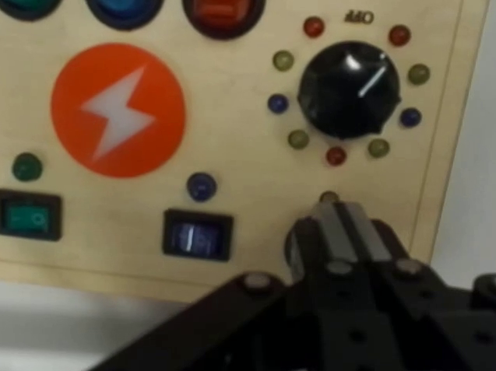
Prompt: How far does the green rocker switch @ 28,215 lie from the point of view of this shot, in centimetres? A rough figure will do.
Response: 18 centimetres

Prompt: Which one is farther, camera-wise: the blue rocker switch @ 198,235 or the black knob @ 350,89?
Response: the blue rocker switch

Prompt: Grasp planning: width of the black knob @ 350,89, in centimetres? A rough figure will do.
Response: 3 centimetres

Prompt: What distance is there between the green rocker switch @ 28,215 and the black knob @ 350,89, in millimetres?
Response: 104 millimetres

